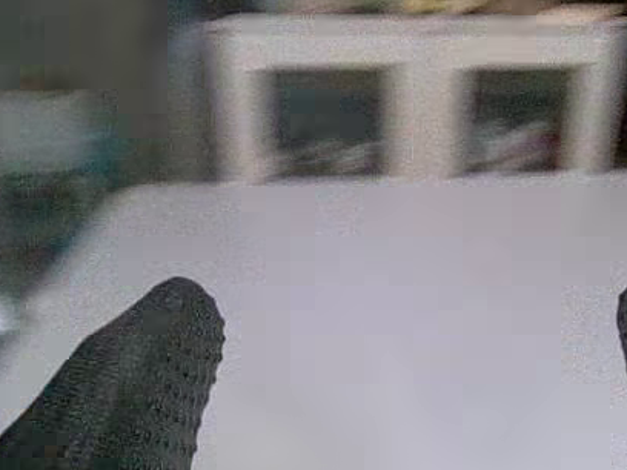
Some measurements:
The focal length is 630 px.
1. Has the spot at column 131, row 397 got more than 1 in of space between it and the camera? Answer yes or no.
Yes.
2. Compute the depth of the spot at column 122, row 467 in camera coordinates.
Around 0.068 m.
